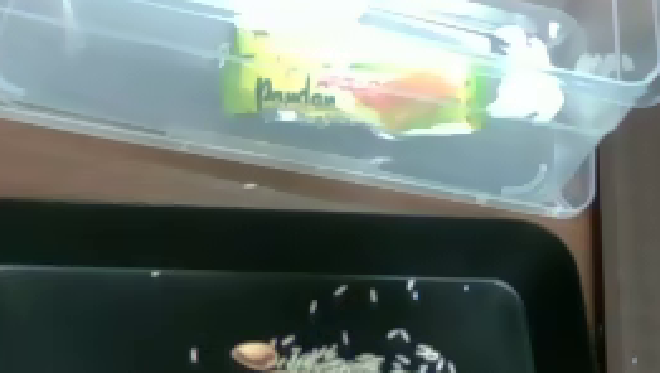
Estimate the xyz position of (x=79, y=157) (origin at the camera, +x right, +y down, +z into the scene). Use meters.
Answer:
(-0.118, -0.013, 0.395)

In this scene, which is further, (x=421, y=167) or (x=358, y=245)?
(x=421, y=167)

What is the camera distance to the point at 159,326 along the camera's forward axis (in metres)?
0.349

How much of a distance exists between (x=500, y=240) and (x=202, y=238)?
13.2cm

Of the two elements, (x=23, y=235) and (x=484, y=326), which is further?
(x=484, y=326)

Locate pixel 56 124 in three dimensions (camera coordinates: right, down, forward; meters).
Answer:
(-0.130, -0.029, 0.400)

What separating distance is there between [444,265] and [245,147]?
0.363ft

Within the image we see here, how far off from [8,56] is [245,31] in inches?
4.61

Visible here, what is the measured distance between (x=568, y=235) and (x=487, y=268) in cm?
5.5

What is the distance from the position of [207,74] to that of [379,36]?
0.082 m

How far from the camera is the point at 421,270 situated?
14.91 inches

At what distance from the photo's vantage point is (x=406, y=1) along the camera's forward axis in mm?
459

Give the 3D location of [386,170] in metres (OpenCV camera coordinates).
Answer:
(0.028, -0.007, 0.403)

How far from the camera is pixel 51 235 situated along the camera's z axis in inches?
13.68

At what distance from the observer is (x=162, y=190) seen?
1.278 ft

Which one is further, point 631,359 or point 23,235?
point 631,359

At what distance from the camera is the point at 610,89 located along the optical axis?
32.3 cm

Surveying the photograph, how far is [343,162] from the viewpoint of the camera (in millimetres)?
402

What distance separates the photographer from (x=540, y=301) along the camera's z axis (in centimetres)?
37.0

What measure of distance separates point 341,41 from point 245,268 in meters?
0.112

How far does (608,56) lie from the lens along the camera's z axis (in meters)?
0.391
